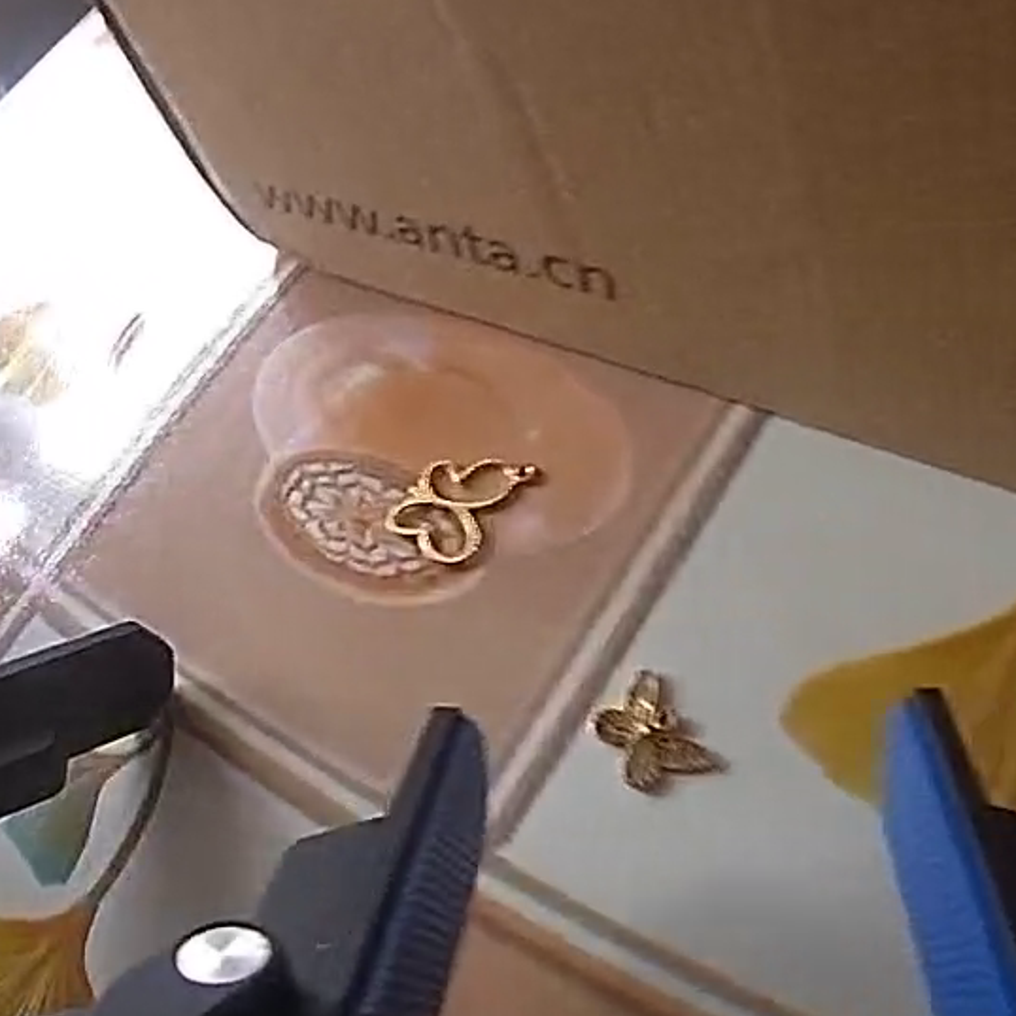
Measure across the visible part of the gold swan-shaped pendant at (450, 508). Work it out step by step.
True size ≈ 1.7 cm
Opposite edges: (419, 550), (487, 460)
Size in pixels = √((487 - 419)² + (550 - 460)²) = 113 px
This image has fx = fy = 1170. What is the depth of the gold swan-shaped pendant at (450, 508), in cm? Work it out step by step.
Distance from the camera = focal length · true size / size in pixels = 1170 · 1.7 / 113 = 17.6 cm
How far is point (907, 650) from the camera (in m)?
0.140
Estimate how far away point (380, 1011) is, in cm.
7.7
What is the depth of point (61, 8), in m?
1.224
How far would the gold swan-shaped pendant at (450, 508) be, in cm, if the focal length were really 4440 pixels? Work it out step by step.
Distance from the camera = focal length · true size / size in pixels = 4440 · 1.7 / 113 = 66.8 cm
